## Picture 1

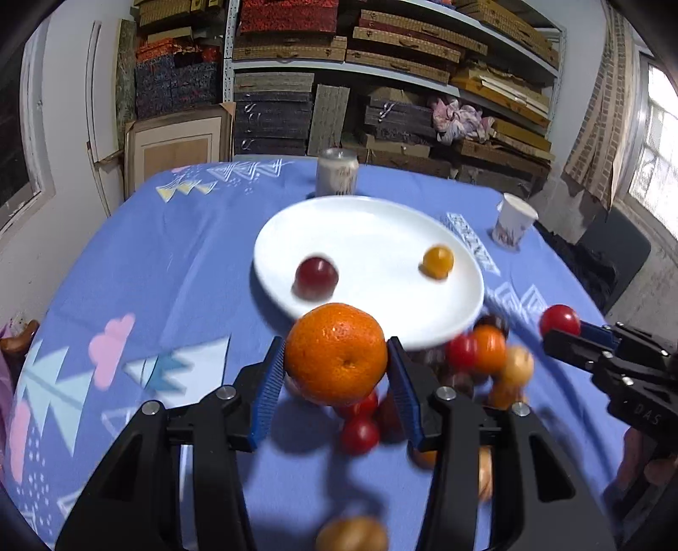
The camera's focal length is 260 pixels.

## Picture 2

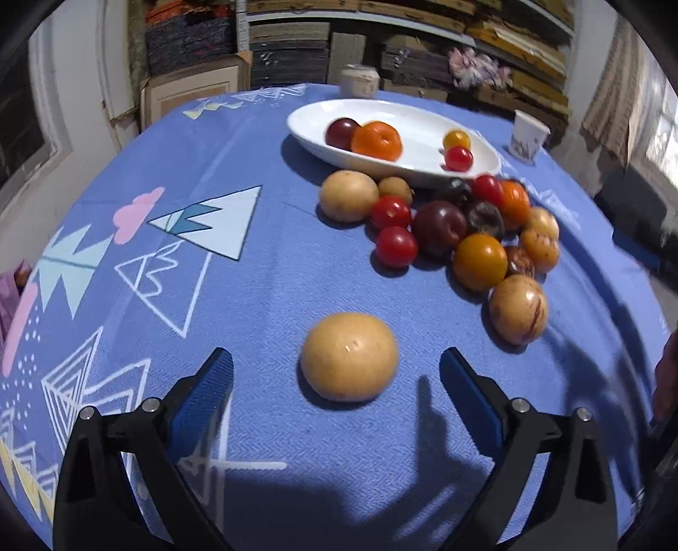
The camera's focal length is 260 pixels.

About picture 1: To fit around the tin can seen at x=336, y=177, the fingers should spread 61 mm.
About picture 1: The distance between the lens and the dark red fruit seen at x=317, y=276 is 231 mm.
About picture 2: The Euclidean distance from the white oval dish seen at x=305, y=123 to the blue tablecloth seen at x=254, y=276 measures 219 mm.
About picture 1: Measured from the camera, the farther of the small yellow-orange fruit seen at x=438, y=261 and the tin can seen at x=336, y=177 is the tin can.
